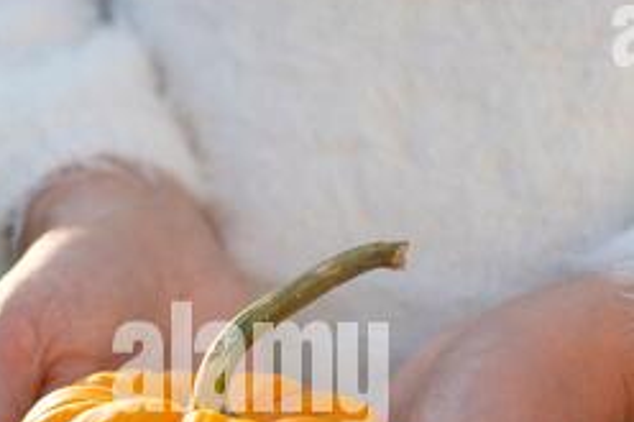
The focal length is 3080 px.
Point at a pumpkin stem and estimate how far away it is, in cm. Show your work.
Location: (279, 313)
Endpoints: (190, 405), (405, 244)
Span in the image = √((405 - 190)² + (405 - 244)²) = 269 px
Actual span ≈ 6.5 cm
Depth = focal length × actual span / span in the image = 3080 × 6.5 / 269 = 74.4 cm
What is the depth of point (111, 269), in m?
0.84
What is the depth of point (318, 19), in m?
0.85
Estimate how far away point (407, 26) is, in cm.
83.7
